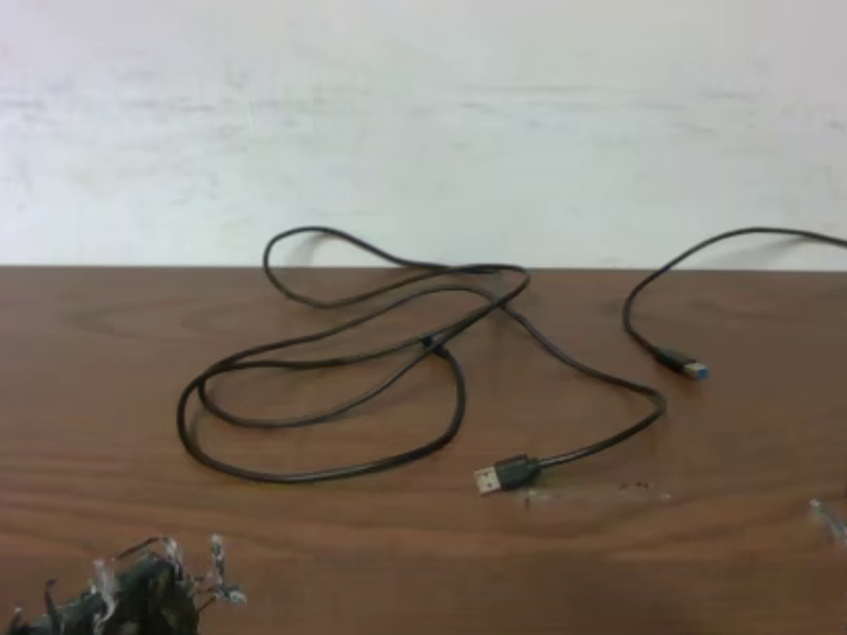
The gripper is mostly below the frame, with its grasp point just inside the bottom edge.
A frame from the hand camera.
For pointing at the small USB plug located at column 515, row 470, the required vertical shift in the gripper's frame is down.
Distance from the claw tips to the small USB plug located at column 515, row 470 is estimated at 26.4 centimetres.
